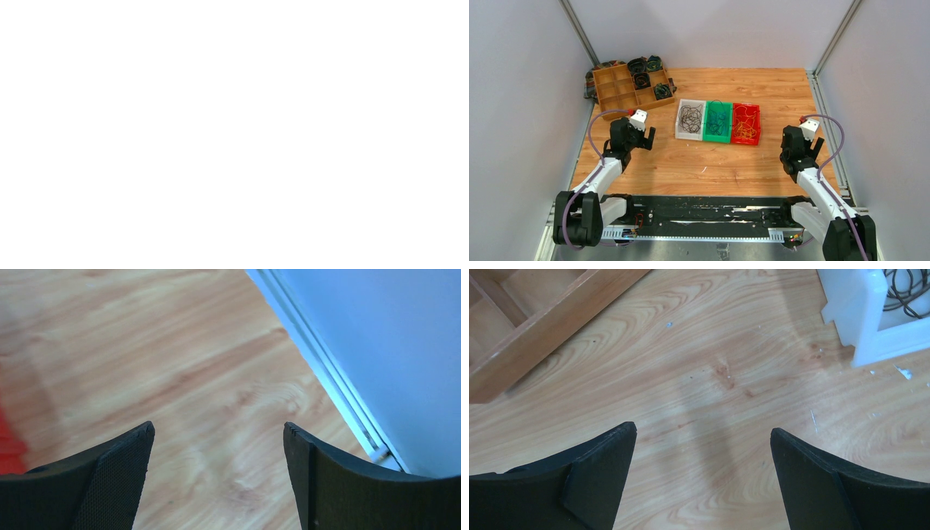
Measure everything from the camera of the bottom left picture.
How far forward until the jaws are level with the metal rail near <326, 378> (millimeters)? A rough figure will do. 151
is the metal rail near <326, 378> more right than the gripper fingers yes
